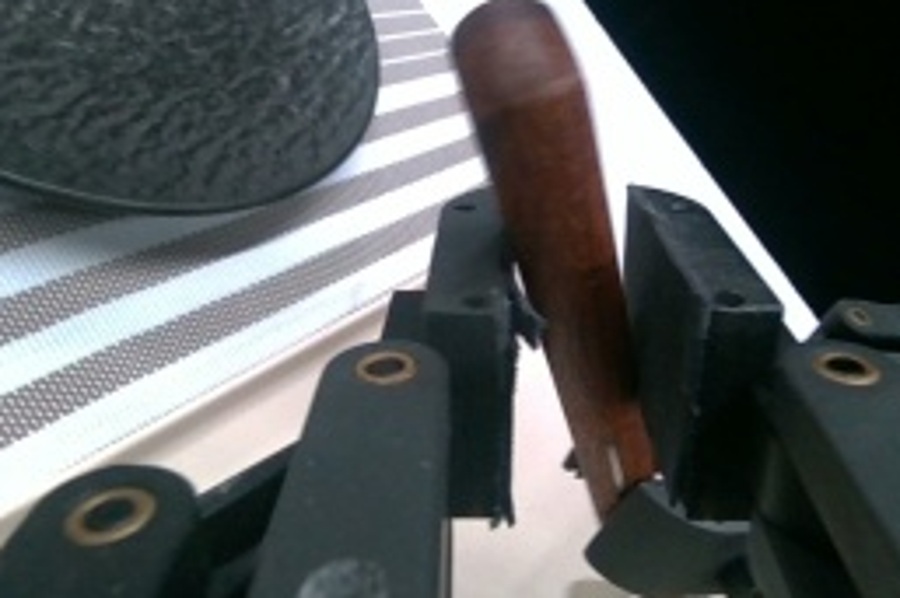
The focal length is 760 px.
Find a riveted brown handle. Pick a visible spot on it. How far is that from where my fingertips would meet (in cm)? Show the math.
Where the fingertips would meet: at (558, 254), depth ≈ 11.2 cm
Riveted brown handle: at (513, 57), depth ≈ 7.9 cm
Forward = object depth − fingertip depth = 7.9 − 11.2 = -3.3 cm
Right of the fingertips ≈ -0.7 cm
Down from the fingertips ≈ -2.1 cm
Distance = √(forward² + right² + down²) = √((-3.3)² + (-0.7)² + (-2.1)²) = 4.0 cm
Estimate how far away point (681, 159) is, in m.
0.491
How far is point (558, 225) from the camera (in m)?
0.086
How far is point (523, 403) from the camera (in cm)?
28.5
